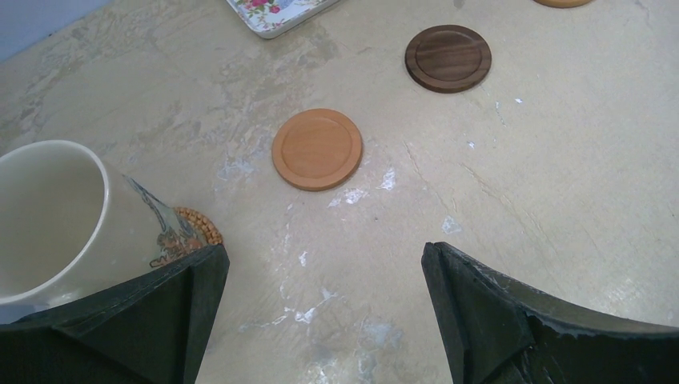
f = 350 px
1. Seen through the front of a slide of this image, which side holds the cream printed cup at (64,190), left or right?
left
2. Would cropping away the right half of this picture keep the cream printed cup at (64,190) in view?
yes
